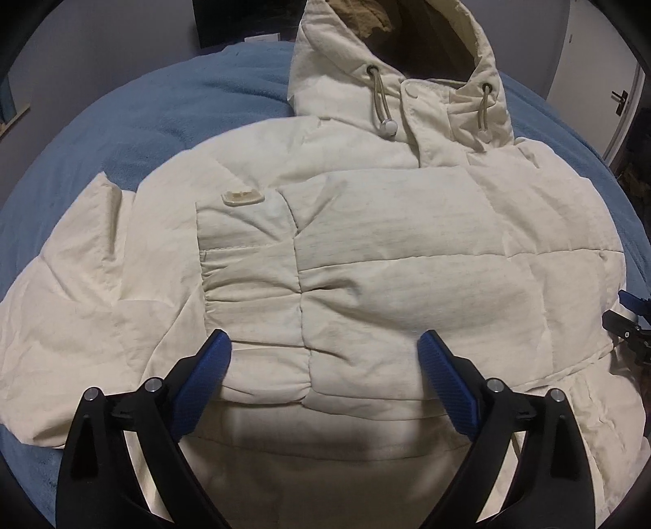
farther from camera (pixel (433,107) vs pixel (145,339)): pixel (433,107)
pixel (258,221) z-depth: 12.5 centimeters
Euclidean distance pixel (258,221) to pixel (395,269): 7.2 centimeters
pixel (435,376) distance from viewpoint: 8.9 centimeters
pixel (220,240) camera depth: 12.4 centimeters
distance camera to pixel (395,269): 11.3 centimeters
